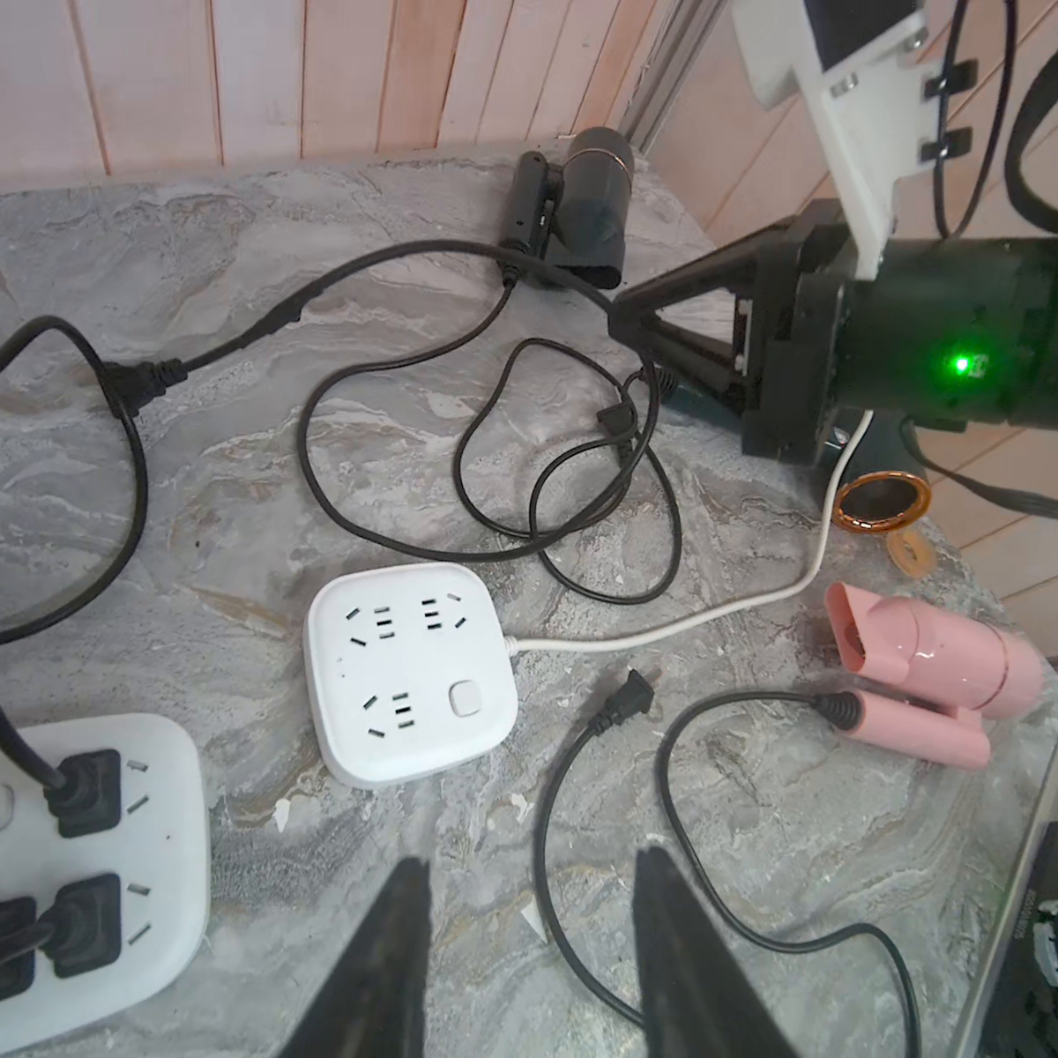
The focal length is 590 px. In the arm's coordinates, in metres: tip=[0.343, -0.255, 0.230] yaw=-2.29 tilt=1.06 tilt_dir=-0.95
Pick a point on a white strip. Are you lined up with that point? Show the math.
White strip: at (413, 674)
Going straight down, the gripper lands at: (359, 909)
Offset right in the image ≈ 0.007 m
Offset up in the image ≈ 0.092 m
Image right, in the arm's axes = (cos(yaw), sin(yaw)) = (cos(-2.29), sin(-2.29)) = (-0.659, -0.752)
Image up, in the arm's axes = (-sin(yaw), cos(yaw)) = (0.752, -0.659)
Move = offset right * image right + offset up * image up = 0.007 * (-0.659, -0.752) + 0.092 * (0.752, -0.659) = (0.065, -0.066) m
Goal = tip + move = (0.343, -0.255) + (0.065, -0.066) = (0.408, -0.321) m
Length of the move = sqrt(0.065^2 + (-0.066)^2) = 0.093 m
Lined up (within 0.02 m)? 0.093 >= 0.02, so no
